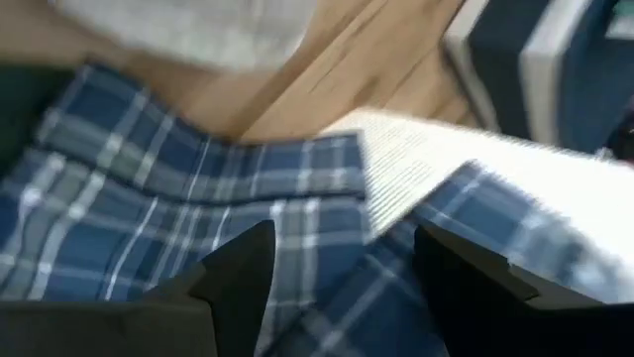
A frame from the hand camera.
After a horizontal flip (left swapped with right), which half of the image would the part of the plaid shirt at 133,192 be in, left or right? Return JSON.
Answer: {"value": "right"}
Is it false that the dark green garment at 32,83 sits right of the photo's centre? Return JSON.
Answer: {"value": "yes"}
